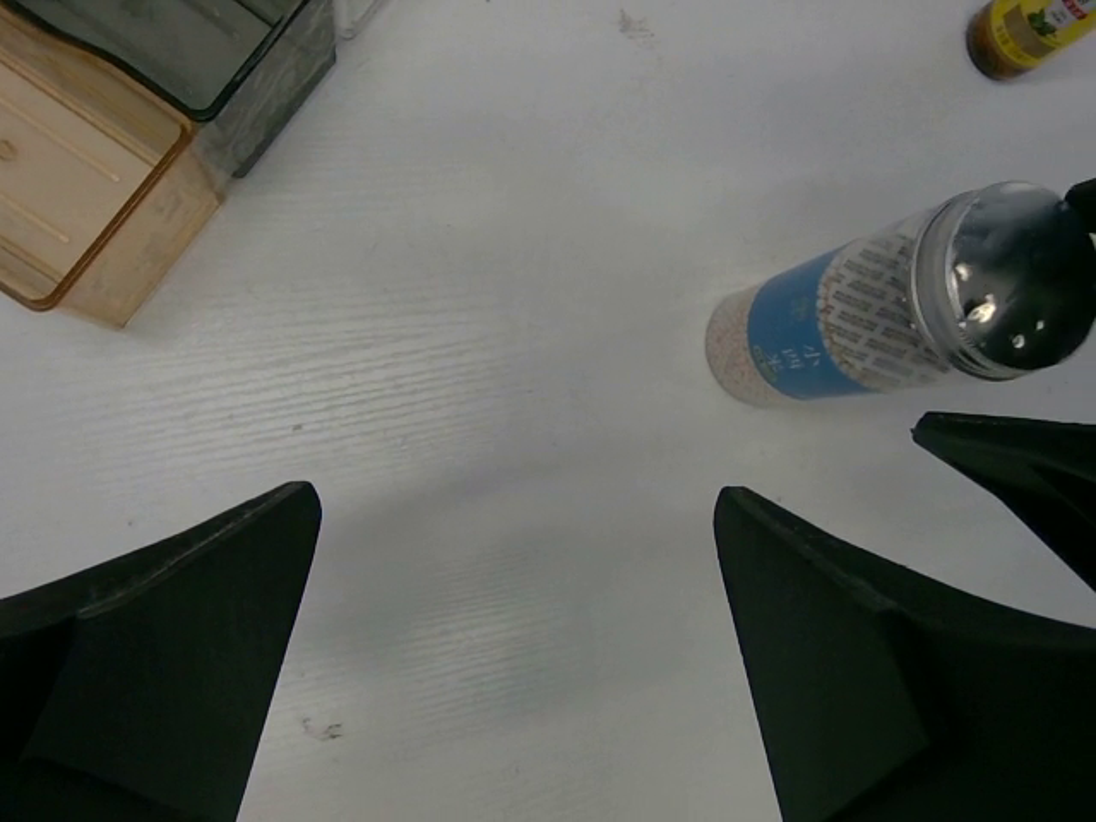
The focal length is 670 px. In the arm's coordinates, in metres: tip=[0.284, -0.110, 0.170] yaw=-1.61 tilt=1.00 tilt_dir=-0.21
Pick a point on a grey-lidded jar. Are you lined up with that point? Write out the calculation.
Grey-lidded jar: at (976, 286)
Going straight down, the gripper lands at: (443, 491)
Gap right in the image ≈ 0.131 m
Gap up in the image ≈ 0.058 m
Image right, in the arm's axes = (cos(yaw), sin(yaw)) = (cos(-1.61), sin(-1.61)) = (-0.039, -0.999)
Image up, in the arm's axes = (-sin(yaw), cos(yaw)) = (0.999, -0.039)
Move = gap right × image right + gap up × image up = 0.131 × (-0.039, -0.999) + 0.058 × (0.999, -0.039) = (0.053, -0.133) m
New position = tip + move = (0.284, -0.110) + (0.053, -0.133) = (0.337, -0.243) m
Length of the move = √(0.053² + (-0.133)²) = 0.143 m
Lined up (within 0.02 m)? 0.143 ≥ 0.02, so no
